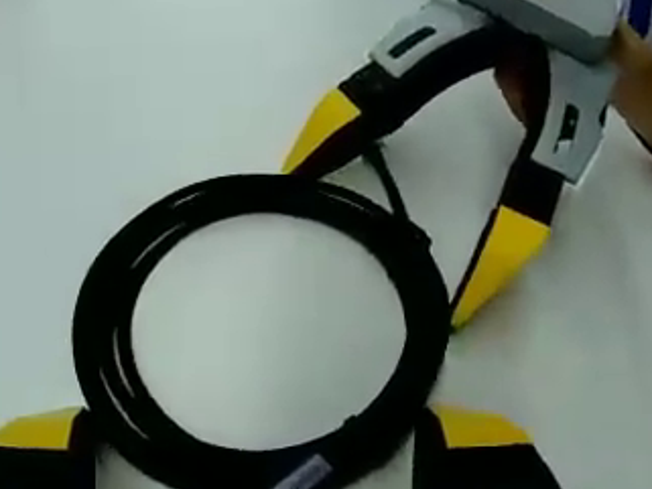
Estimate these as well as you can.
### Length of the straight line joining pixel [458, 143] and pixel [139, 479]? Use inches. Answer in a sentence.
Taking depth into account, pixel [458, 143] and pixel [139, 479] are 9.5 in apart.

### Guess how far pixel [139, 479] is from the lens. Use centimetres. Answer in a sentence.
Pixel [139, 479] is at a depth of 10.8 cm.

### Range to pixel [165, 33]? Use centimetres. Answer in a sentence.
From the lens, pixel [165, 33] is about 31.4 cm away.

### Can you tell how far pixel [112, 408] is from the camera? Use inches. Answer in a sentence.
The estimated depth of pixel [112, 408] from the camera is 4.5 in.

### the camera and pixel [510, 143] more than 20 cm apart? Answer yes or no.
Yes.

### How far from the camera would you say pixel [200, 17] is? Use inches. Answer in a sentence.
Seen from the camera, pixel [200, 17] lies at a depth of 13.6 in.

